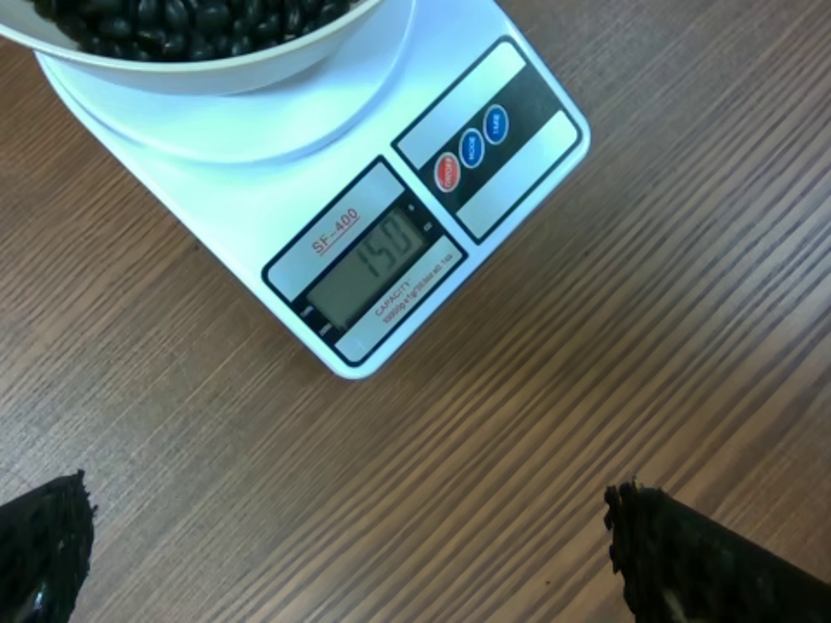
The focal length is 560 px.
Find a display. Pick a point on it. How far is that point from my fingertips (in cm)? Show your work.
Where the fingertips would meet: at (360, 511), depth ≈ 9.5 cm
Display: at (376, 260), depth ≈ 22.7 cm
Forward = object depth - fingertip depth = 22.7 - 9.5 = 13.2 cm
Right of the fingertips ≈ 0.5 cm
Down from the fingertips ≈ -5.5 cm
Total distance = sqrt(forward^2 + right^2 + down^2) = sqrt(13.2^2 + 0.5^2 + (-5.5)^2) = 14.3 cm
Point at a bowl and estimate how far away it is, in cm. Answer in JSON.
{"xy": [222, 77], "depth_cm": 14.2}
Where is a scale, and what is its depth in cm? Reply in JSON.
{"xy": [354, 179], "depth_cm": 22.1}
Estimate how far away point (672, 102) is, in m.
0.264
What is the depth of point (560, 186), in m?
0.257
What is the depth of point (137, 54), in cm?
18.6
